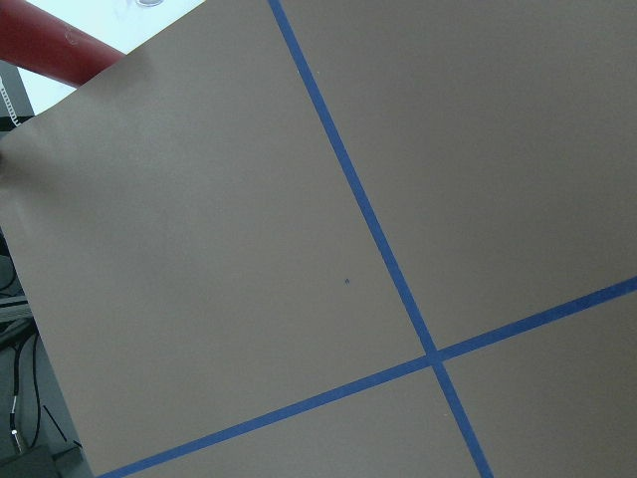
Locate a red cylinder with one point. [50, 54]
